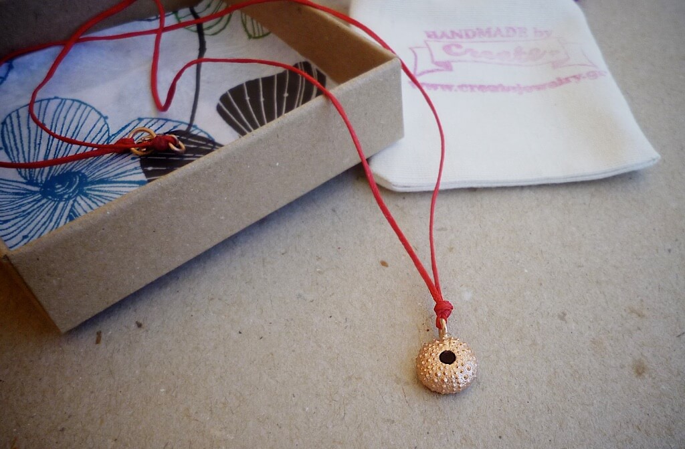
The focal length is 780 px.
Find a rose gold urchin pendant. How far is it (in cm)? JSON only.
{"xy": [446, 364], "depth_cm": 16.9}
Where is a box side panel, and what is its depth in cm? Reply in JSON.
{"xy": [205, 199], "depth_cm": 18.0}
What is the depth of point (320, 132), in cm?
19.0
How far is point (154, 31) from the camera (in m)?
0.247
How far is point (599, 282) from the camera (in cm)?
18.7
